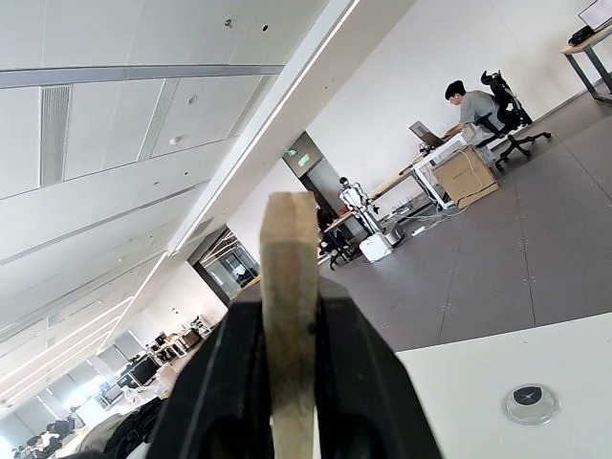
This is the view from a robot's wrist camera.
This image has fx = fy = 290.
For the spot at pixel [520, 416] versus the bar near [290, 287], closer to the camera is the bar near [290, 287].
The spot at pixel [508, 376] sits 385 millimetres from the camera.
In camera coordinates, the small round disc near [530, 402] has a depth of 336 millimetres.
The image puts the spot at pixel [501, 378] at a depth of 390 millimetres.
The estimated distance from the bar near [290, 287] to the small round disc near [530, 402] is 413 millimetres.
The image puts the spot at pixel [263, 315] at a depth of 72 millimetres.
From the lens, the spot at pixel [56, 81] is about 1636 millimetres away.
Of the spot at pixel [567, 337] and the spot at pixel [482, 355], the one with the larger depth is the spot at pixel [482, 355].
